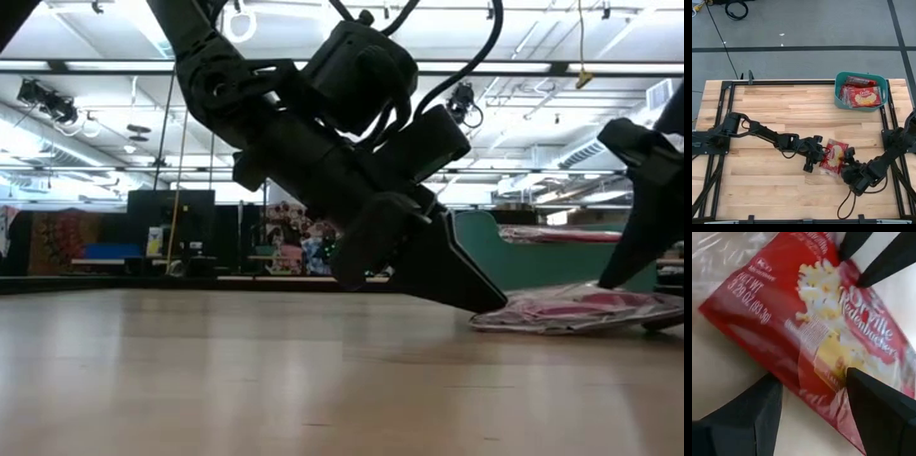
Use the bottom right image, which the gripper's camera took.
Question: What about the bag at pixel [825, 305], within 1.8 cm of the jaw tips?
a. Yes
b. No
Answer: b.

